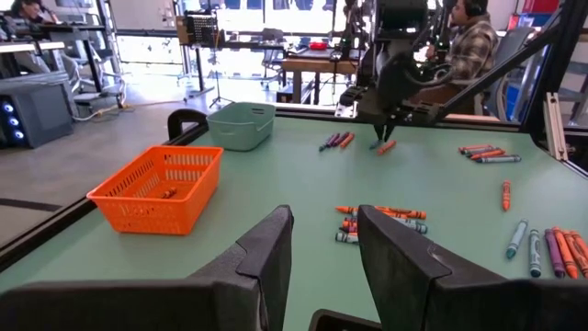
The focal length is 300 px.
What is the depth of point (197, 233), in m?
0.366
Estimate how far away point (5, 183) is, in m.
2.078
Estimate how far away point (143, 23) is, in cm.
401.3
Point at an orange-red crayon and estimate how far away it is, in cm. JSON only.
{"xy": [566, 254], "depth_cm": 32.6}
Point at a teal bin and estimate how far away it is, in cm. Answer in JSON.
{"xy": [231, 134], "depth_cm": 58.2}
